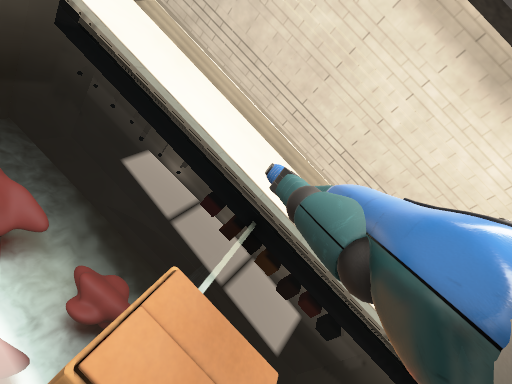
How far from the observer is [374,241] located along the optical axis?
7.4 centimetres

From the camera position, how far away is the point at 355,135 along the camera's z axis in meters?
2.301

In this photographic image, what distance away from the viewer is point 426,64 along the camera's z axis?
6.385 feet

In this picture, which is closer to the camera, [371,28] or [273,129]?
[273,129]

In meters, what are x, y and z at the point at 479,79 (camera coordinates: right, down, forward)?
(1.729, -0.870, 1.866)

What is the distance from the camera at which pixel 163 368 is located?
0.159 metres

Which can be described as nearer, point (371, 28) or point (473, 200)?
point (371, 28)

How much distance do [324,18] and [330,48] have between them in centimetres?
24.2

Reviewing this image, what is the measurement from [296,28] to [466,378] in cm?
263.5

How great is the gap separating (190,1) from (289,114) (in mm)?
1504

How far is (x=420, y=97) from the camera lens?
79.96 inches

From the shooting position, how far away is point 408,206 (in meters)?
0.081

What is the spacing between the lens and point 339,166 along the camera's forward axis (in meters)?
2.448

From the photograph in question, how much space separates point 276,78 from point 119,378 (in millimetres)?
2567

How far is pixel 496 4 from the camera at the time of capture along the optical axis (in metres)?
1.488

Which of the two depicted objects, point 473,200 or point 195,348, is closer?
point 195,348

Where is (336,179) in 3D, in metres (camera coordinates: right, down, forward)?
(0.835, -0.130, 2.502)

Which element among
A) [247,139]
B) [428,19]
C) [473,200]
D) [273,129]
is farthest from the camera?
[473,200]

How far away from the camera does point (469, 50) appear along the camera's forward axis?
183.1 centimetres

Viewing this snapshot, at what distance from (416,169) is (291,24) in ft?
5.726

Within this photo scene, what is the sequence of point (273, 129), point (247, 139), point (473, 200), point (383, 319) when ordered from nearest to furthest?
point (383, 319)
point (247, 139)
point (273, 129)
point (473, 200)

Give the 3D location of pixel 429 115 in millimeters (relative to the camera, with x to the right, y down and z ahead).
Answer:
(1475, -650, 2050)

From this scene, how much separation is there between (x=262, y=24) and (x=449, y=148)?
6.600 ft
